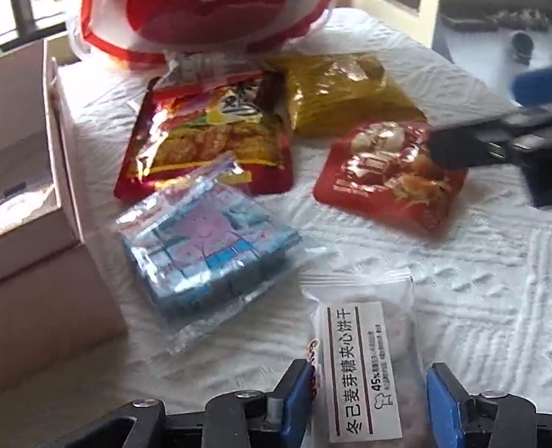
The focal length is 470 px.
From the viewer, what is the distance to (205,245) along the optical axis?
0.636 ft

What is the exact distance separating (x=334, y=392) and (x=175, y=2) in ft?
0.97

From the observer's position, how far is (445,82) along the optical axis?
0.33 meters

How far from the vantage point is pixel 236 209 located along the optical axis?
0.683 ft

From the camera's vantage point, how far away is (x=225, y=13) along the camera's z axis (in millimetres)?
328

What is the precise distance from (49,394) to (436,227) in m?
0.19

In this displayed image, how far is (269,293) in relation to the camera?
0.632 feet

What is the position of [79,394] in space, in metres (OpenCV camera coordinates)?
(-0.079, 0.063, 0.162)

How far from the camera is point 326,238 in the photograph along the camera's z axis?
0.21m

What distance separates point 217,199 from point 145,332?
0.07 metres

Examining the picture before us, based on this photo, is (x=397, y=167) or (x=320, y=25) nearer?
(x=397, y=167)

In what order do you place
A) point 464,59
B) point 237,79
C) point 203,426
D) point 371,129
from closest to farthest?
point 203,426
point 371,129
point 237,79
point 464,59

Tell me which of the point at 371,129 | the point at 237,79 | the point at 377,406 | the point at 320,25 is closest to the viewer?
the point at 377,406

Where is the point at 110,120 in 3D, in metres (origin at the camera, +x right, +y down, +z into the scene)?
(-0.116, -0.072, 0.307)

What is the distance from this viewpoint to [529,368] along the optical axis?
0.16 meters

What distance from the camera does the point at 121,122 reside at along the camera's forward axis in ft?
0.99

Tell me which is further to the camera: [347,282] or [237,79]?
[237,79]

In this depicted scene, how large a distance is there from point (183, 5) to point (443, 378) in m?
0.31

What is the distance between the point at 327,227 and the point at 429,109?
136 millimetres

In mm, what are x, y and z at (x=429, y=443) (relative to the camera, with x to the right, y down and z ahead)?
(46, 69, 129)

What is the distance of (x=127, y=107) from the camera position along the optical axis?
0.32m

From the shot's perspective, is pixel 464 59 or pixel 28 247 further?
pixel 464 59

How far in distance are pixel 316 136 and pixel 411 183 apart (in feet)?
0.25
